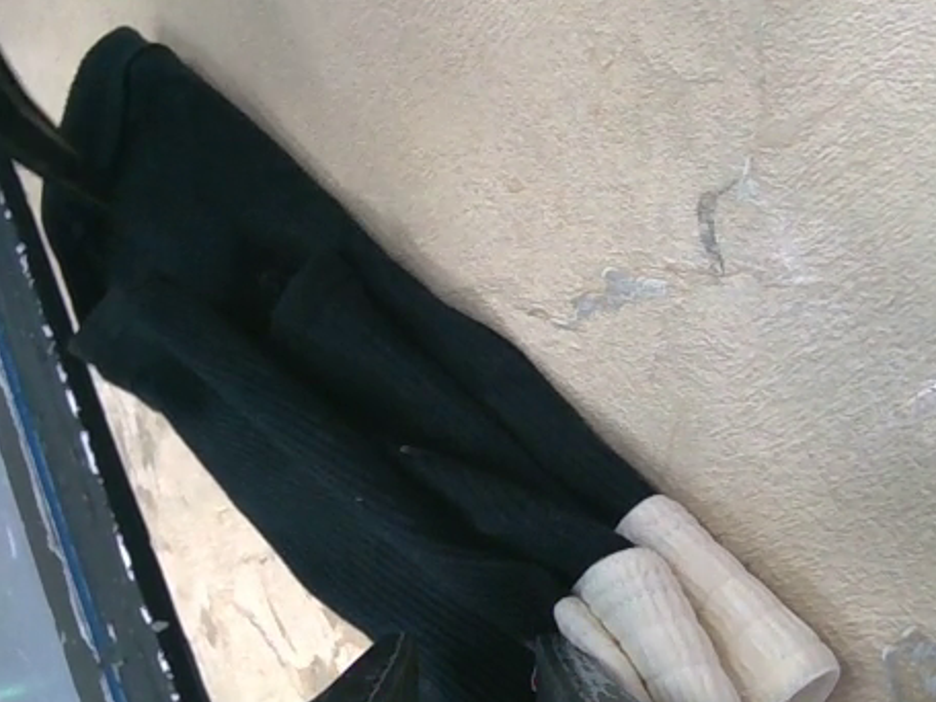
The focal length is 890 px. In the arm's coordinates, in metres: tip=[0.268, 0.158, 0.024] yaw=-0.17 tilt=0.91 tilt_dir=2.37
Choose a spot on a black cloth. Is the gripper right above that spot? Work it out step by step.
Black cloth: pixel (432, 489)
Going straight down, the gripper lands at: (506, 631)
Offset right in the image ≈ -0.023 m
Offset up in the image ≈ 0.018 m
Image right, in the arm's axes = (cos(yaw), sin(yaw)) = (cos(-0.17), sin(-0.17)) = (0.986, -0.169)
Image up, in the arm's axes = (-sin(yaw), cos(yaw)) = (0.169, 0.986)
Move = offset right * image right + offset up * image up = -0.023 * (0.986, -0.169) + 0.018 * (0.169, 0.986) = (-0.020, 0.022) m
Goal = tip + move = (0.268, 0.158) + (-0.020, 0.022) = (0.248, 0.180) m
Distance to move = sqrt((-0.020)^2 + 0.022^2) = 0.030 m
Lined up (within 0.02 m)? 0.030 >= 0.02, so no
